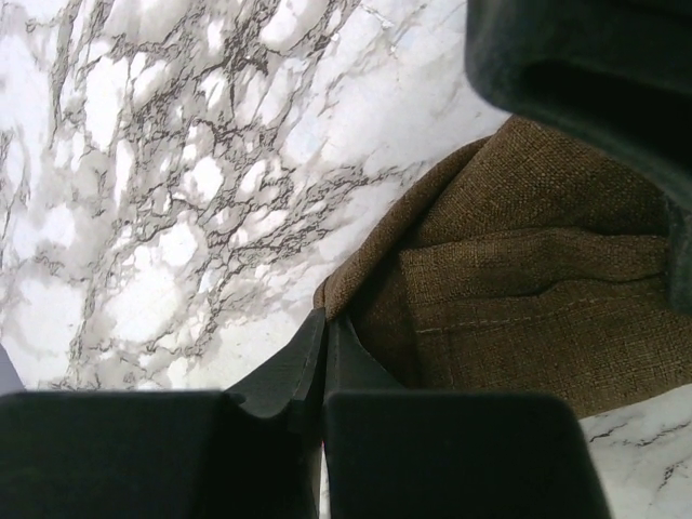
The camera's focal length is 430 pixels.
How far is the napkin located at (519,281) from me, looking through this camera in mm? 133 mm.
checking depth order, the point at (422,243) or the point at (38,384) nearer the camera? The point at (422,243).
Which of the point at (227,317) and the point at (104,350) is the camera farther from? The point at (104,350).
Give the 3D distance separating the napkin located at (519,281) and the point at (120,197). [mm] 238 mm.
depth of the point at (577,147)
[mm] 121 mm.
Depth-wise, the point at (403,77) or the point at (120,197): which comes first? The point at (403,77).
